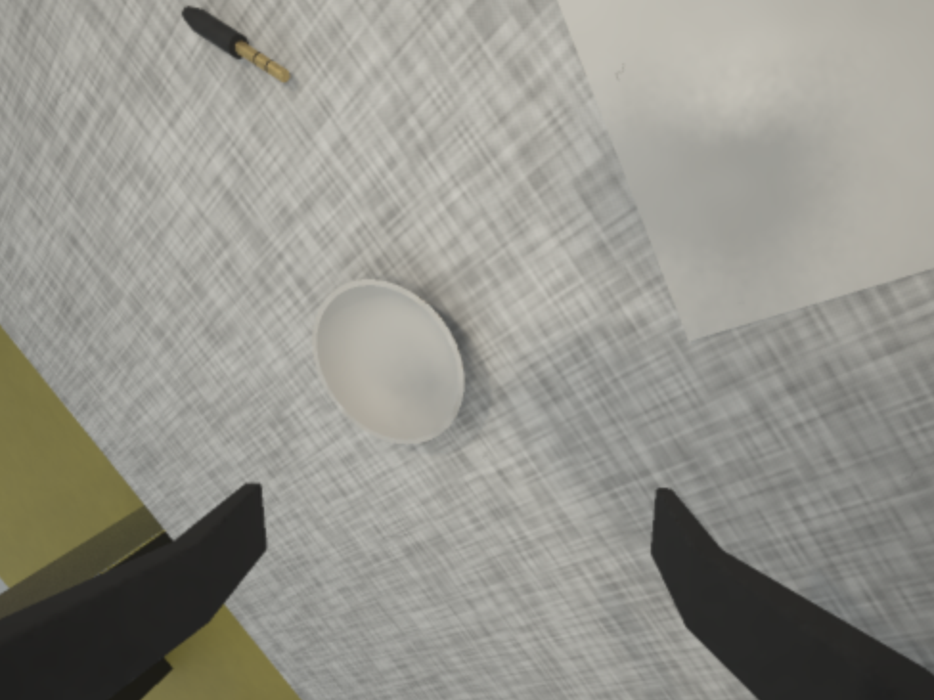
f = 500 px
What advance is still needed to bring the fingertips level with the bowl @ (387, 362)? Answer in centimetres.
16.5 cm.
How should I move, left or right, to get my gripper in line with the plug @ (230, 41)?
Left.
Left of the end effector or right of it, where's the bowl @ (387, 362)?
Left.
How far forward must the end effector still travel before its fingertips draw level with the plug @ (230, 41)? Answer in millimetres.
156 mm.
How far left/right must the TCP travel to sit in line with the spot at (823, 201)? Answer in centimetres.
12.9 cm to the right.
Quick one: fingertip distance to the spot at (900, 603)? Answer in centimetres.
23.1 cm.
